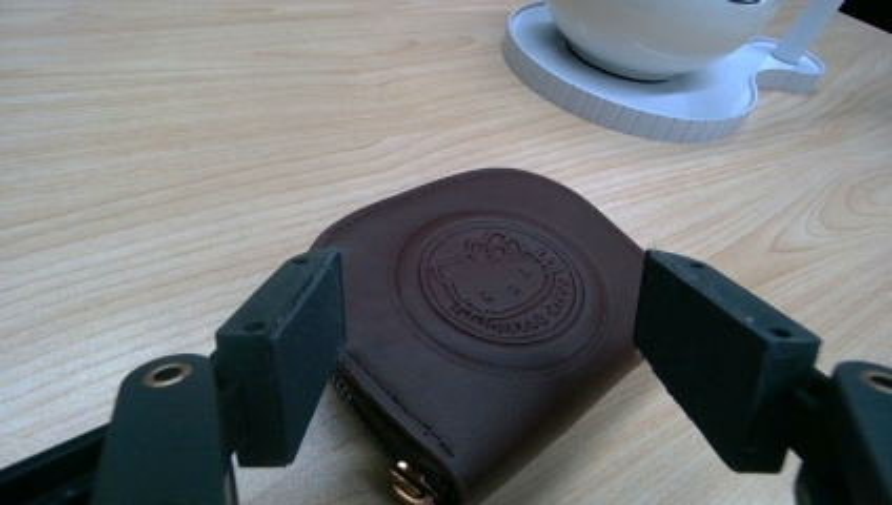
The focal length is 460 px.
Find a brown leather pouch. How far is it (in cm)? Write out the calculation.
Position in the image: (493, 268)
Endpoints: (415, 189), (556, 436)
Size in pixels = √((556 − 415)² + (436 − 189)²) = 284 px
Physical size ≈ 8.8 cm
Depth = focal length × physical size / size in pixels = 460 × 8.8 / 284 = 14.3 cm
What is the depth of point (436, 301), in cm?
12.6
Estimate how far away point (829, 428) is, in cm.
6.0
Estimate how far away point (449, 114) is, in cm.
24.3
